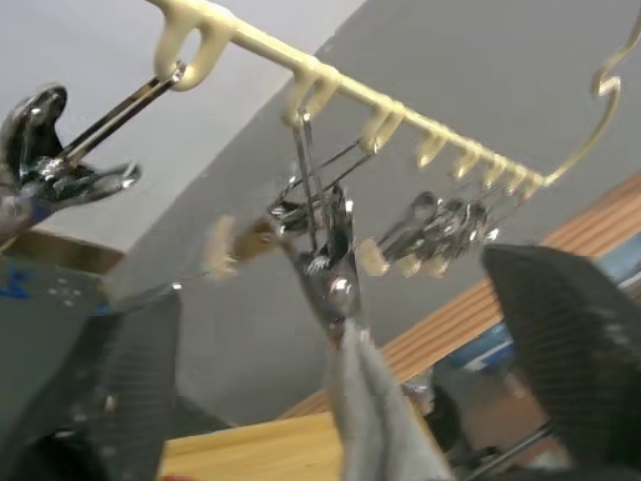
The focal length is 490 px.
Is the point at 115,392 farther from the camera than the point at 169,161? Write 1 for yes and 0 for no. 0
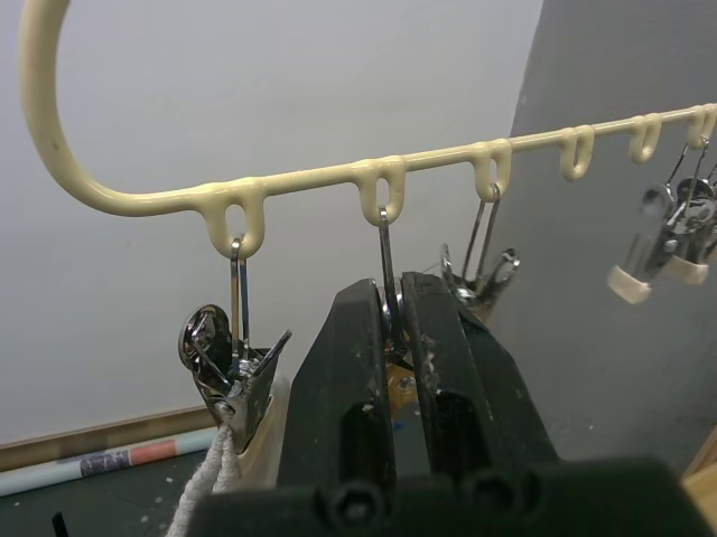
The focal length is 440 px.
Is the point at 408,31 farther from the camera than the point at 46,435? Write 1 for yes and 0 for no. 0
